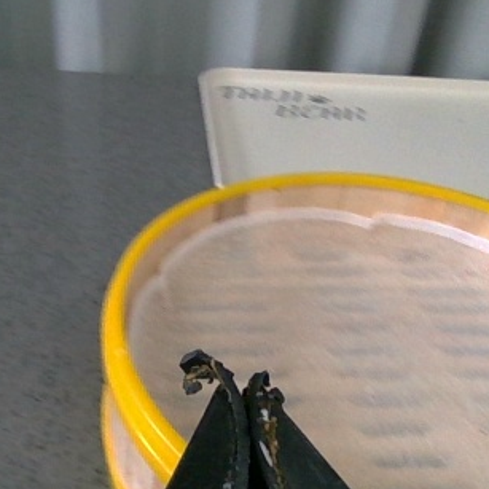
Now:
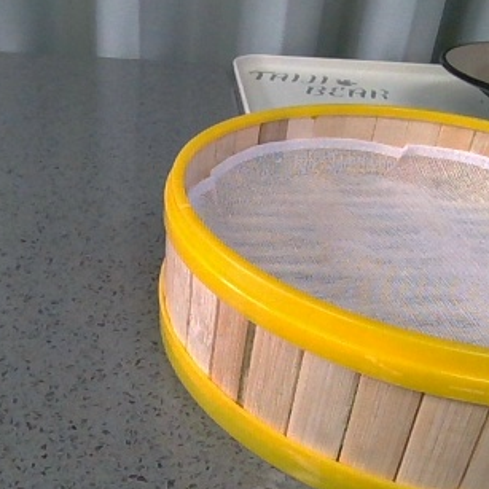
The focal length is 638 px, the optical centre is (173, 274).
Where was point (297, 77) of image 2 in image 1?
[267, 93]
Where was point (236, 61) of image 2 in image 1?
[203, 77]
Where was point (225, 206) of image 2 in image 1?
[177, 299]
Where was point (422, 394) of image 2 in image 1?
out of view
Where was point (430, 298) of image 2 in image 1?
[397, 425]
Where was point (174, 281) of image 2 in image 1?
[113, 425]
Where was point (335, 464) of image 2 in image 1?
out of view
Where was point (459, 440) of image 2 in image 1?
out of view
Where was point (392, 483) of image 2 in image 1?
out of view
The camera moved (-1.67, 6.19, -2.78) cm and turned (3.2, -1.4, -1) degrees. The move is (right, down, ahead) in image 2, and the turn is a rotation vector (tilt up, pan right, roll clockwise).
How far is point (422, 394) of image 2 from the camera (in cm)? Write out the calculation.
In image 1: out of view, so can't triangulate
Estimated depth ≈ 17.8 cm
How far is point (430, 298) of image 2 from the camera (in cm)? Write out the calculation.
In image 1: (397, 425)
Lens distortion: small
Corrected for the turn = (397, 425) rotated by (-3.2, 1.4, 1) degrees = (415, 469)
Disparity in y = 469 - 298 = 171 px
Pixels from centre = 469 - 274 = 195 px
Depth = (focal length × move down - pixels from centre × move ahead) / disparity = (638 × 6.19 - 195 × (-2.78)) / 171 = (3949.22 - (-542.1)) / 171 = 4491.32 / 171 = 26.3 cm
